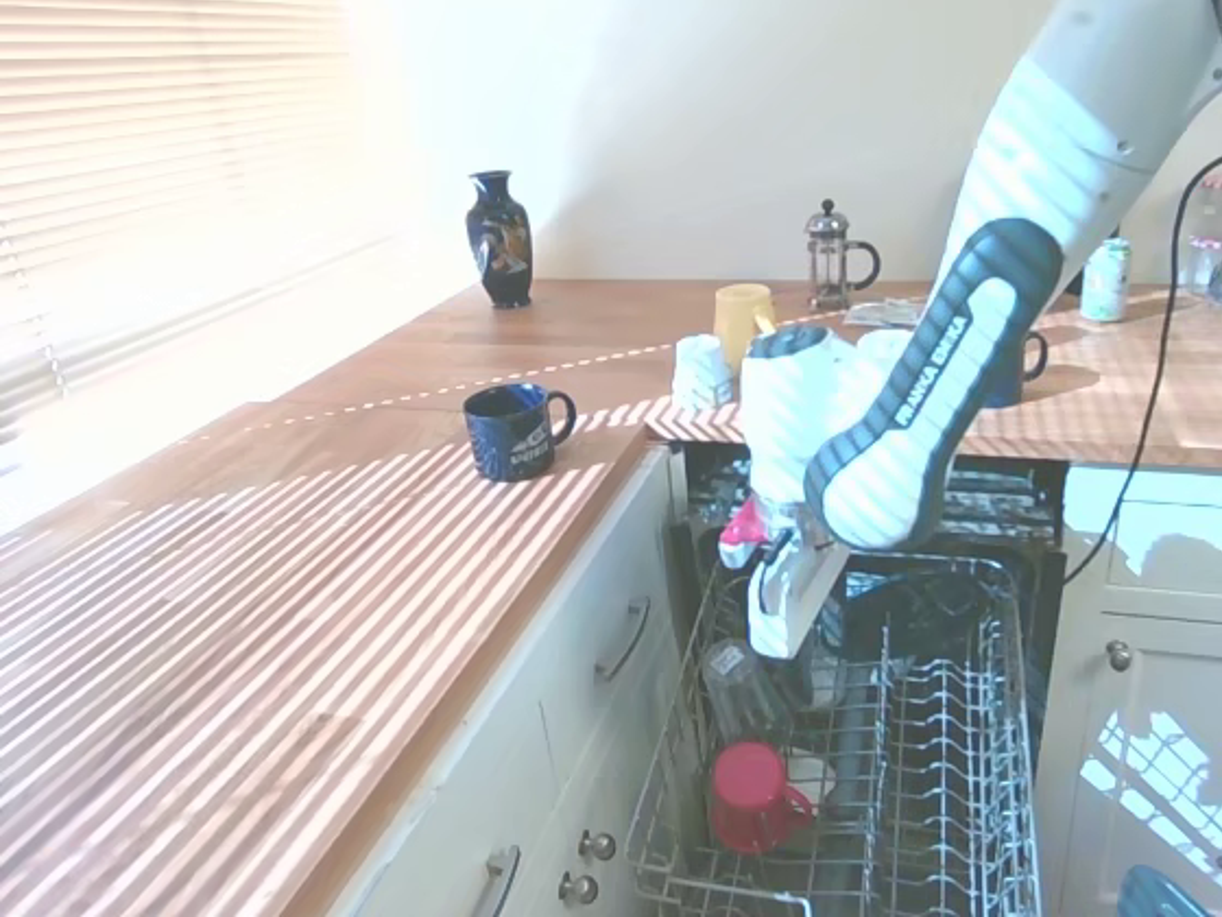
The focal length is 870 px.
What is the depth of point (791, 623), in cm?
71.9
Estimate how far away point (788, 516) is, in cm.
73.0
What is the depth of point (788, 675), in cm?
79.7
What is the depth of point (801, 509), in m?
0.725
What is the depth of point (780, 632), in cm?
71.5
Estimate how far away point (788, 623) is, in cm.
71.6
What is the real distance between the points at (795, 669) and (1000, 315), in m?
0.399
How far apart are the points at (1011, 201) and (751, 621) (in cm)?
39.1
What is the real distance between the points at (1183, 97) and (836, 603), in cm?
53.8
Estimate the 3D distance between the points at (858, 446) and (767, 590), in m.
0.176
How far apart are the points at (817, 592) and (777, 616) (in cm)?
7.3
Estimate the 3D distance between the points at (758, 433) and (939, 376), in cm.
18.9
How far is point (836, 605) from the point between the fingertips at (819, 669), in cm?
6.3
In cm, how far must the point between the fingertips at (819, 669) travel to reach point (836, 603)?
6.5
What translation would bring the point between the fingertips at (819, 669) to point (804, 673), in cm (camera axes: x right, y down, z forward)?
-2.3, -1.7, -6.7
